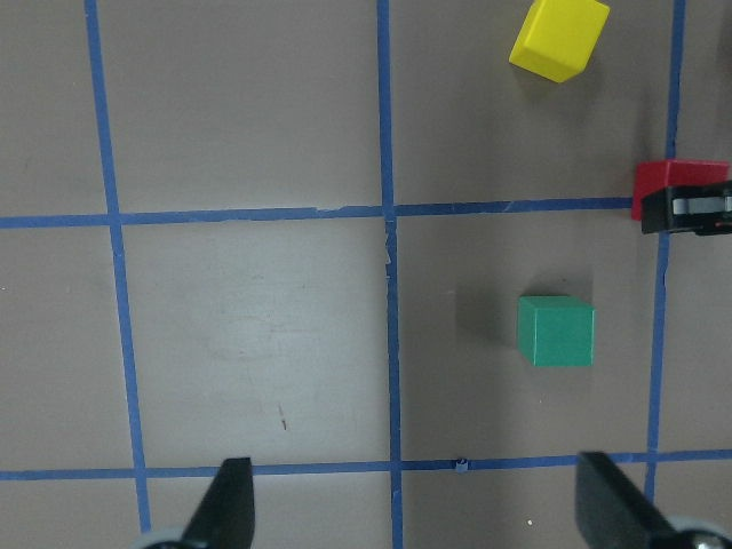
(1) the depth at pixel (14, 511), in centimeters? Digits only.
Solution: 51
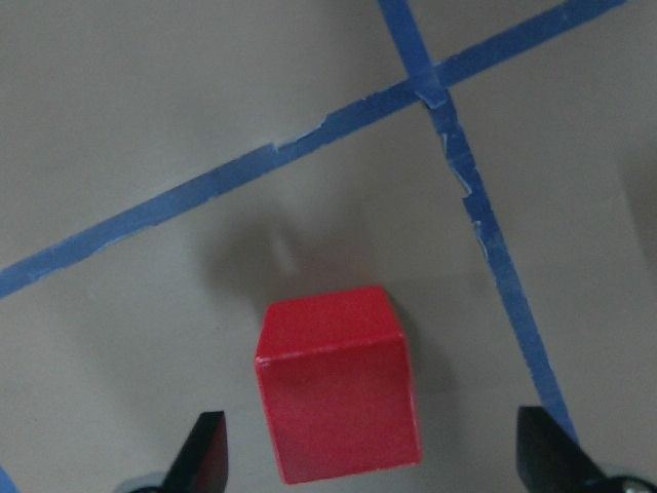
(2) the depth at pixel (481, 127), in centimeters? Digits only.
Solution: 18
